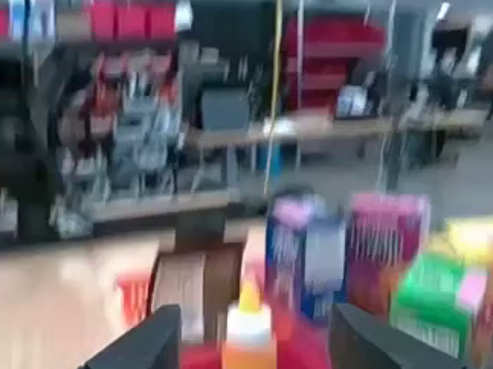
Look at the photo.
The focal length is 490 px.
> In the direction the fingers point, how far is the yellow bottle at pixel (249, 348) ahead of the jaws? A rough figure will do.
16 centimeters more.
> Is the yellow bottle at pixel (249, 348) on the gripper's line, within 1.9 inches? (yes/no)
No.
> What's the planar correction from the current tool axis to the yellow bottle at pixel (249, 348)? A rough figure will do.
Move the gripper 2 centimeters to the right and 11 centimeters down.
